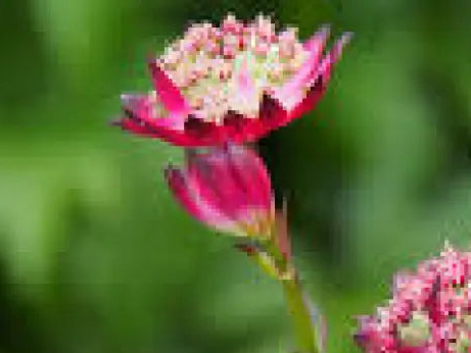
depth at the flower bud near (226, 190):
286 millimeters.
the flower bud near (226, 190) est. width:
10 millimeters.
